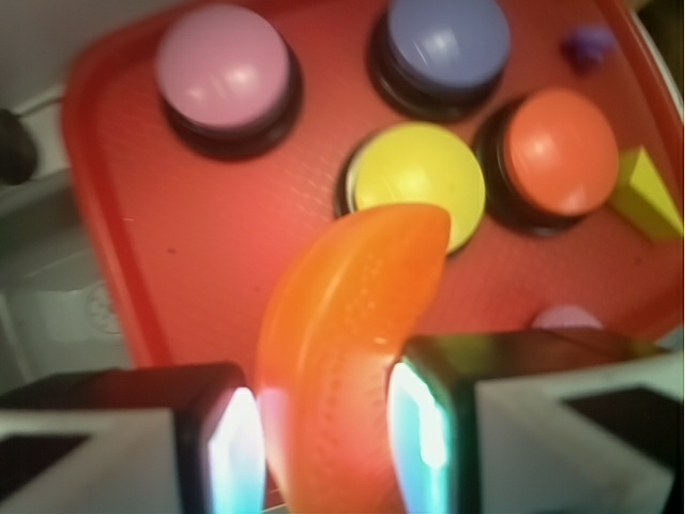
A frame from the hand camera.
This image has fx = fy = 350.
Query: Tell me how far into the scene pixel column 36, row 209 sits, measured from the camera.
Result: 0.215 metres
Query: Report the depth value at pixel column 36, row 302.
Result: 0.215 metres
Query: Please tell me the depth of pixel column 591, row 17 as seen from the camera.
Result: 0.235 metres
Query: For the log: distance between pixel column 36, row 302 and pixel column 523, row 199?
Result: 0.305 metres
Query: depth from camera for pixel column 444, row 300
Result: 0.216 metres
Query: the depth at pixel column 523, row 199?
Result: 0.193 metres
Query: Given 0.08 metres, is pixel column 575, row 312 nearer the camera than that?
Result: no
